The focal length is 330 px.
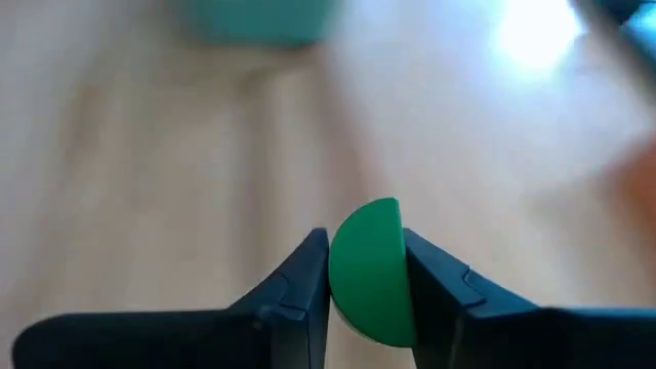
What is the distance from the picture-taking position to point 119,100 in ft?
0.66

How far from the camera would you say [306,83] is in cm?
23.6

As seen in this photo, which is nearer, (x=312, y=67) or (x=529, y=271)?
(x=529, y=271)

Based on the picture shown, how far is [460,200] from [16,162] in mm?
250

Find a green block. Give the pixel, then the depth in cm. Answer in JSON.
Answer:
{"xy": [371, 269], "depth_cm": 8.1}

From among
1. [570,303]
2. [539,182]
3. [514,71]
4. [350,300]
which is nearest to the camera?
[350,300]

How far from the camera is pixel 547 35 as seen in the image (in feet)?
1.06

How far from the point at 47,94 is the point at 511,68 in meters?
0.34

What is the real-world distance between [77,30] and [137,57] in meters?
0.05

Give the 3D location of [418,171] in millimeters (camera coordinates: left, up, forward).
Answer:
(-55, 9, 216)

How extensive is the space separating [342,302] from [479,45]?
11.59 inches

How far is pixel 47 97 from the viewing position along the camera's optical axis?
0.19 metres

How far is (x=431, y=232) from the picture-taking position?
19.7cm

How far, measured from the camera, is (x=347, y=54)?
259mm

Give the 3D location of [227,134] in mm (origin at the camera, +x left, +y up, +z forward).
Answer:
(66, 31, 204)

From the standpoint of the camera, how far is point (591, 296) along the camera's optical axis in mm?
196

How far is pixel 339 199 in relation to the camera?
197 millimetres

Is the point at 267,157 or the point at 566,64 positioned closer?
the point at 267,157
